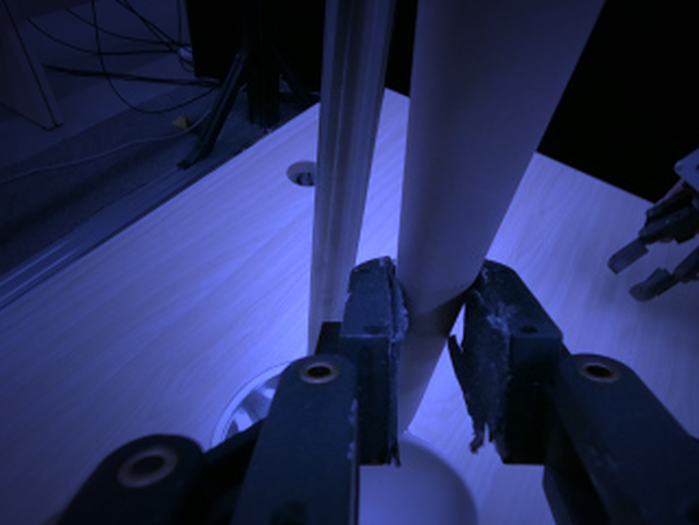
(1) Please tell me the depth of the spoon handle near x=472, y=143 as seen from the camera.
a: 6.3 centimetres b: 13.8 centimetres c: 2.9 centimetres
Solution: a
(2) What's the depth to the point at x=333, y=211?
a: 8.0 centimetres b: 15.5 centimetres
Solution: b
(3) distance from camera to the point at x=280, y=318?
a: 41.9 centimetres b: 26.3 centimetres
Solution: a
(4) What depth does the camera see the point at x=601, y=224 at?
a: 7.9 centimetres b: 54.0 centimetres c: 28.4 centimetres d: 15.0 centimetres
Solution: b
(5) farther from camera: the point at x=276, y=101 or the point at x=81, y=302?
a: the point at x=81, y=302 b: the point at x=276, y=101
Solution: b
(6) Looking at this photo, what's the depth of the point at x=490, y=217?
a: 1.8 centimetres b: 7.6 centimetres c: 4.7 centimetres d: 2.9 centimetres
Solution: b
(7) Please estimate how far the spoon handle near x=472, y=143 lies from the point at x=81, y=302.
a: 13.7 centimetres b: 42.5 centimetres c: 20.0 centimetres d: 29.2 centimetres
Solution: b
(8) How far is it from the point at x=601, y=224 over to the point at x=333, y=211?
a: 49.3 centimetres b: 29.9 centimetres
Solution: a
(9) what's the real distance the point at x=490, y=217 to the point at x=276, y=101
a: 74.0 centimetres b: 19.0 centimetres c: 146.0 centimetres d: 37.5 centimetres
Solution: c
